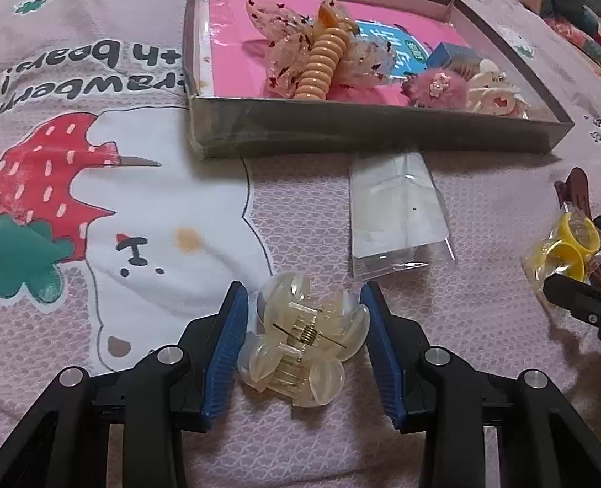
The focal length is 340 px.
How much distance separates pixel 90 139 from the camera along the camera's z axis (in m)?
0.15

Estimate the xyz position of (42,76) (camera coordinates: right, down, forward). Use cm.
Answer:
(-17.8, -10.8, 16.0)

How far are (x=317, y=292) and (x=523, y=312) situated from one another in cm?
11.4

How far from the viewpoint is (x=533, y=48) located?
13.44 inches

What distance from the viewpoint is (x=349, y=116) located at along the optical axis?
0.503 feet

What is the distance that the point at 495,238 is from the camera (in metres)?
0.17

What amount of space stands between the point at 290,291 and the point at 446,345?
76mm

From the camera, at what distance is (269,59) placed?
175mm

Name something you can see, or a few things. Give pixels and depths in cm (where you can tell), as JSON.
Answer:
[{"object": "brown box", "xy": [374, 146], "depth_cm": 17.7}, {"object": "clear plastic packet", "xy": [393, 212]}]

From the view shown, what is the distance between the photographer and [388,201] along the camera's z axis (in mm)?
149

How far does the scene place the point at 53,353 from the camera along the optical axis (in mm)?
99

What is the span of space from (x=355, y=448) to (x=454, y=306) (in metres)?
0.08

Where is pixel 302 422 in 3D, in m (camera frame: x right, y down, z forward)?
(0.001, 0.064, 0.110)

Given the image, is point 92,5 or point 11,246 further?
point 92,5

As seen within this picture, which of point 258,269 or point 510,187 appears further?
point 510,187

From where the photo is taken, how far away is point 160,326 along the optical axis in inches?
4.57

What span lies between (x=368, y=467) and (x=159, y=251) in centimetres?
11.8

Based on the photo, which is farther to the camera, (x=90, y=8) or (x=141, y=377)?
(x=90, y=8)
